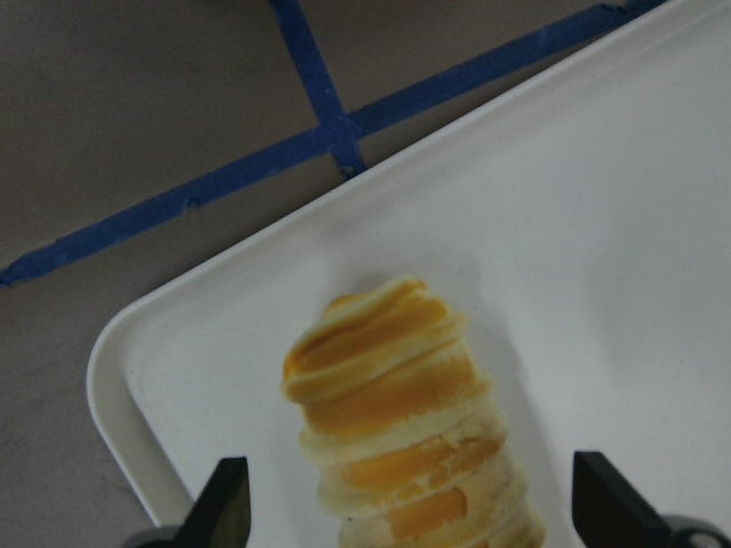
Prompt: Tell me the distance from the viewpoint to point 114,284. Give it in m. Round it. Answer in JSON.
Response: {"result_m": 0.20}

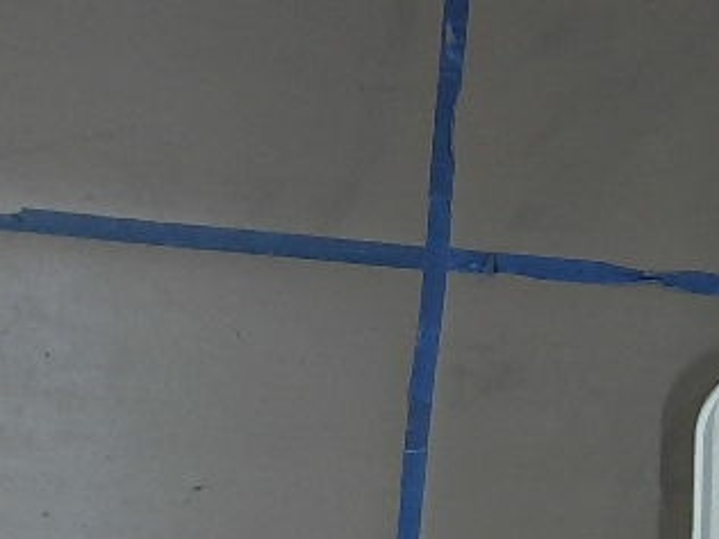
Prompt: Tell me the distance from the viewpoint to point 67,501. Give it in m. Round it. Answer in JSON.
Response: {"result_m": 0.47}

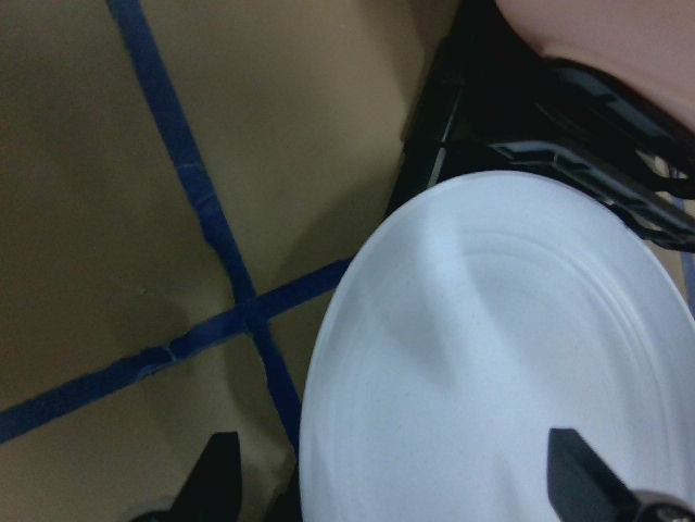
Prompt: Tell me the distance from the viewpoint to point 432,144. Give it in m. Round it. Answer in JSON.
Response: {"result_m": 0.19}

